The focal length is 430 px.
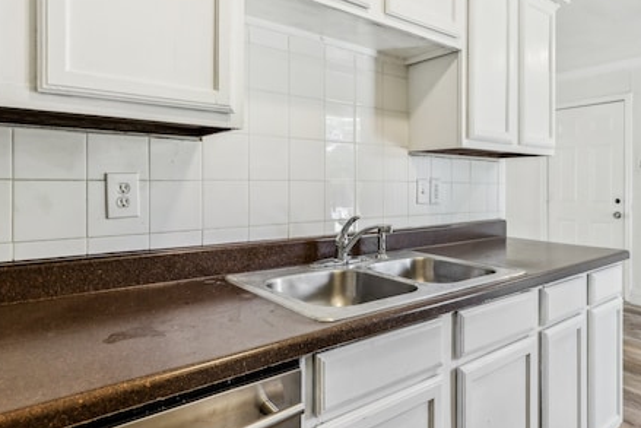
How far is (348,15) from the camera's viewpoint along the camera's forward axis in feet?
4.27

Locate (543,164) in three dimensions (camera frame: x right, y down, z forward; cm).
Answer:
(240, -53, 436)

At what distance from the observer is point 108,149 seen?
1.20 metres

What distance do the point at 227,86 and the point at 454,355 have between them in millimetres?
916

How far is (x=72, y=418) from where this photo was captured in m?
0.62

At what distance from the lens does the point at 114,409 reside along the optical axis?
653mm

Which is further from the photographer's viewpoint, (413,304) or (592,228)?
(592,228)

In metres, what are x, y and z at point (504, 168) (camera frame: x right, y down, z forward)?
(1.03, -0.25, 2.28)

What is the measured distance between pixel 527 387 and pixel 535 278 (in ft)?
1.18

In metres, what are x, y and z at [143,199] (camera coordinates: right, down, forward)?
(-0.50, -0.04, 1.26)

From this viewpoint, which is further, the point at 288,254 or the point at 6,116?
the point at 288,254

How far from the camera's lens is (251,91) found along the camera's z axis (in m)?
1.44

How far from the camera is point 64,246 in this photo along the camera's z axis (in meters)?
1.15

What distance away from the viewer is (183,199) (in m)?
1.32

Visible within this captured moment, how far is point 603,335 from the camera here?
1.68m

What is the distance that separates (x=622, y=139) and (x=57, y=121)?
4403 mm

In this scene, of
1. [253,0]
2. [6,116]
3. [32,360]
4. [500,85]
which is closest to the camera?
[32,360]

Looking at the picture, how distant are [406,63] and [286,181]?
78 cm

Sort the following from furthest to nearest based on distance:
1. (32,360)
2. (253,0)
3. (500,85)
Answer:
(500,85) → (253,0) → (32,360)

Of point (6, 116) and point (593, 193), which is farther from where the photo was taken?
point (593, 193)

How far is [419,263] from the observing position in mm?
1664

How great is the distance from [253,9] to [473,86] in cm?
87

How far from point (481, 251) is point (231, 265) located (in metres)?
1.06
